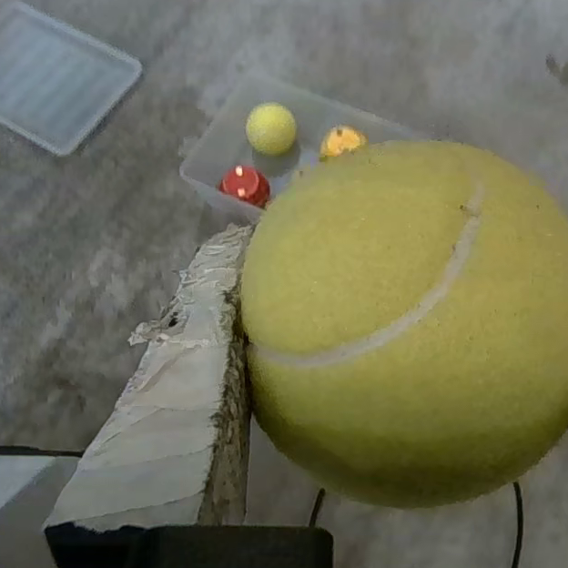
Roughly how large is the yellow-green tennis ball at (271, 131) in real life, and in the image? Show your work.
Real span: about 6.7 cm
Endpoints: (271, 103), (271, 155)
Span in the image = 155 - 103 = 52 px
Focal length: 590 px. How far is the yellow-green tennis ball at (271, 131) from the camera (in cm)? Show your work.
Distance from the camera = focal length * real span / span in the image = 590 * 6.7 / 52 = 76.0 cm
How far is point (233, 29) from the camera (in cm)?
89.6
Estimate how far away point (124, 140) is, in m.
0.83
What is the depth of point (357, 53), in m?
0.87
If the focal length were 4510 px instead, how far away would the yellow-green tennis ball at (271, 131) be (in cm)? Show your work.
Distance from the camera = focal length * real span / span in the image = 4510 * 6.7 / 52 = 581.1 cm
